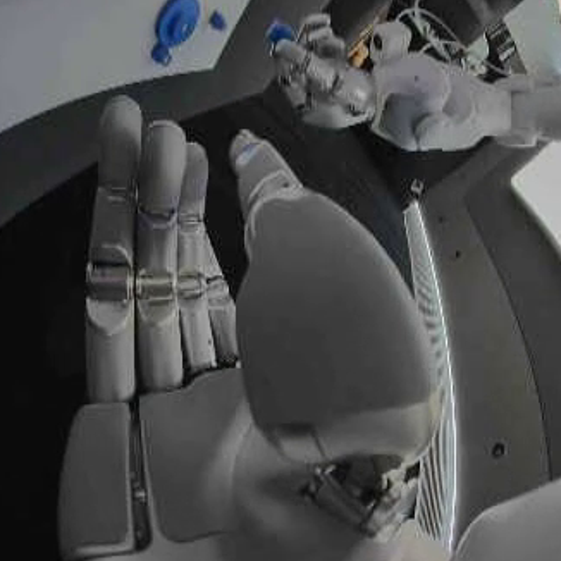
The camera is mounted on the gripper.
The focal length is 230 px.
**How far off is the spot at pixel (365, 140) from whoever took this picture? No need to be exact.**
2.35 metres, roughly.

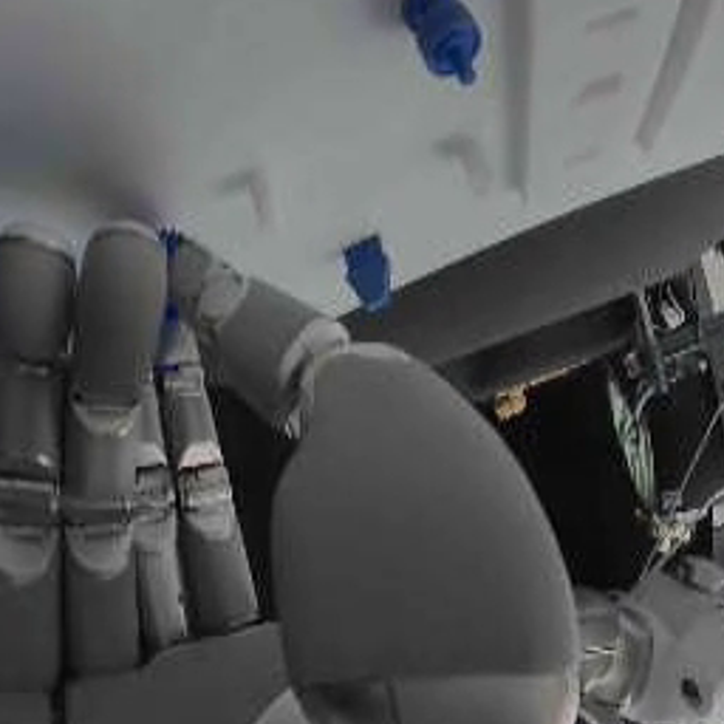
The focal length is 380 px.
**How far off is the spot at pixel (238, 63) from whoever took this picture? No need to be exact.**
0.08 metres, roughly.

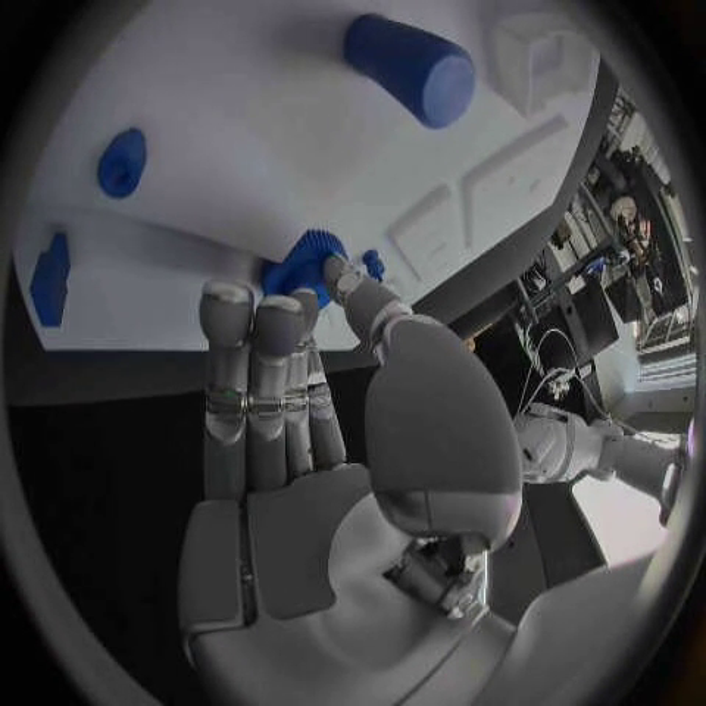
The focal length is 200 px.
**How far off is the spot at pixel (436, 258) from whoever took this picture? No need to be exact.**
0.17 metres, roughly.

